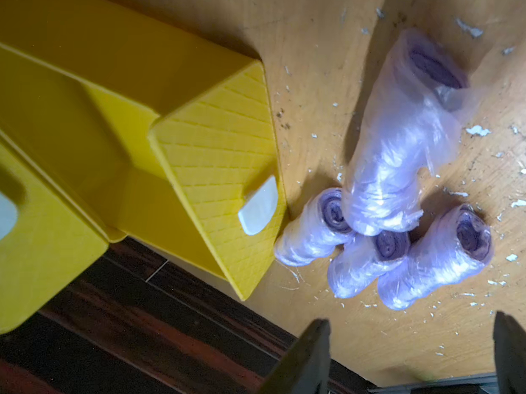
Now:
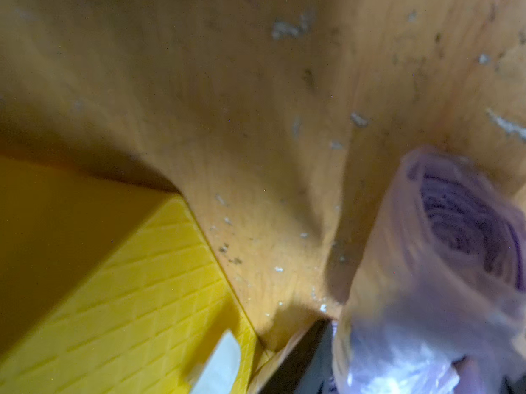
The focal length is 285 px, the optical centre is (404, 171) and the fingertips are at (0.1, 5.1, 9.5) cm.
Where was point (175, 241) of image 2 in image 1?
[255, 93]
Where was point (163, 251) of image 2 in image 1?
[249, 96]
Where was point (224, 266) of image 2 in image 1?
[276, 130]
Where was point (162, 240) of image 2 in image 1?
[249, 88]
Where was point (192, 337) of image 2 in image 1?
[252, 169]
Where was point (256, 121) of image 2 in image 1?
[320, 10]
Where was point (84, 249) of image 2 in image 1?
[212, 74]
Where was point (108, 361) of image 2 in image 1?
[214, 148]
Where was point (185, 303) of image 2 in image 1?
[253, 141]
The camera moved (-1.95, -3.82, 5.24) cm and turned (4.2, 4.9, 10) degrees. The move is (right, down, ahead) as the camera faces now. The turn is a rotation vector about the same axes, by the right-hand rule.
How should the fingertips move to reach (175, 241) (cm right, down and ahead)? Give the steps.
Match in image 1: (255, 93)
Lens distortion: small, but non-square pixels can throw off triangulation
Estimated depth ~ 10.9 cm
Right of the camera ~ -8.8 cm
Down from the camera ~ 2.5 cm
Offset = (right, down, depth) - fingertips = (-8.8, 2.5, 10.9) - (0.1, 5.1, 9.5) = (-8.9, -2.6, 1.4) cm
Between the fingers? no
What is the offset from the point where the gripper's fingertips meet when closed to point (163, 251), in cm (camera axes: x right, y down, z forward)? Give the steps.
Match in image 1: (249, 96)
Lens distortion: small, but non-square pixels can throw off triangulation
Estimated depth ~ 10.5 cm
Right of the camera = (x - centre x) * depth / focal length = (163 - 404) * 10.5 / 285 = -8.9 cm
Down from the camera = (y - centre y) * depth / focal length = (251 - 171) * 10.5 / 285 = 2.9 cm
Offset = (right, down, depth) - fingertips = (-8.9, 2.9, 10.5) - (0.1, 5.1, 9.5) = (-9.0, -2.2, 1.0) cm
Between the fingers? no
